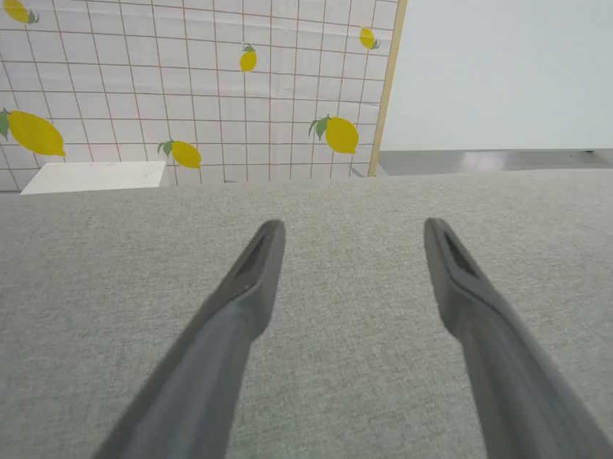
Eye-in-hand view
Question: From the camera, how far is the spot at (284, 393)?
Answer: Approx. 13.8 centimeters

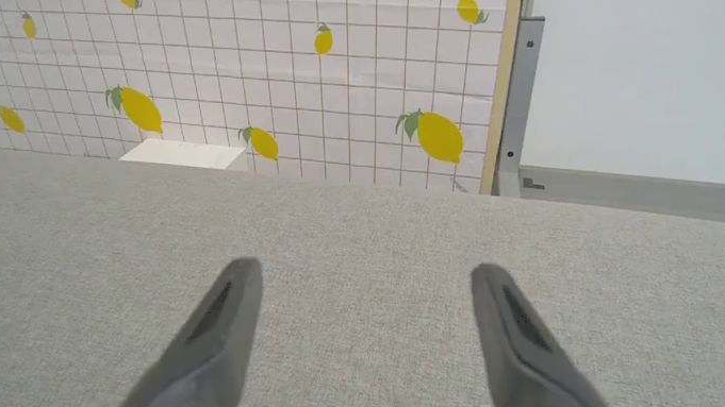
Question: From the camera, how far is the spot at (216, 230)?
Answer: Approx. 36.2 centimeters

